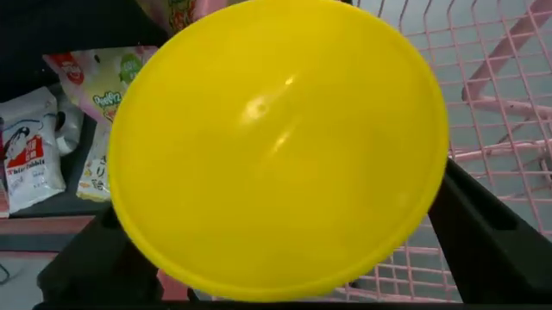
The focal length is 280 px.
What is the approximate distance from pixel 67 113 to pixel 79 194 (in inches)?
7.24

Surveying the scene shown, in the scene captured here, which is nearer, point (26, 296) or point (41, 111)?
point (41, 111)

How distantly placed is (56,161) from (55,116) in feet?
0.289

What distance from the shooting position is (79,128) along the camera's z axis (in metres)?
0.552

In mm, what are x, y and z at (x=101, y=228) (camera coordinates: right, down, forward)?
(-48, 20, 77)

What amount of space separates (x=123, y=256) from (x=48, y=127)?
1.923ft

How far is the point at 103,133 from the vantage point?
0.485 meters

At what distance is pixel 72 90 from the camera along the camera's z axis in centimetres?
33.6

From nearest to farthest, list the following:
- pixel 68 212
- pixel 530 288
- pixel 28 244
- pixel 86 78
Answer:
pixel 530 288, pixel 86 78, pixel 68 212, pixel 28 244

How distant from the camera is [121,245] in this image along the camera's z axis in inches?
2.86

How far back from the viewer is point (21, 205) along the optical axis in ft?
1.702

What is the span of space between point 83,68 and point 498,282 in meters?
0.380

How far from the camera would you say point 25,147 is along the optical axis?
522 millimetres

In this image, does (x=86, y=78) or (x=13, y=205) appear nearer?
(x=86, y=78)

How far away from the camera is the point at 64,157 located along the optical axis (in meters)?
0.539

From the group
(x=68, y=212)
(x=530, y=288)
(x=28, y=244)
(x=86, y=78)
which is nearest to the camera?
(x=530, y=288)

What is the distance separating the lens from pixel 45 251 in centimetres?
103.2

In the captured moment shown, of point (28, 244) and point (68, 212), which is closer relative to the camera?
point (68, 212)

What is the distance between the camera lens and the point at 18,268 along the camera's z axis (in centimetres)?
115.6

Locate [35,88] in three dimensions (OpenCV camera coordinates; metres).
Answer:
(-0.528, -0.150, 0.620)

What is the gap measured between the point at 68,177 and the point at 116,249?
21.99 inches

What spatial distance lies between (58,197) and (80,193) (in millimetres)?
74

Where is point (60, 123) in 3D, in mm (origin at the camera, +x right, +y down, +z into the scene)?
(-413, -63, 542)
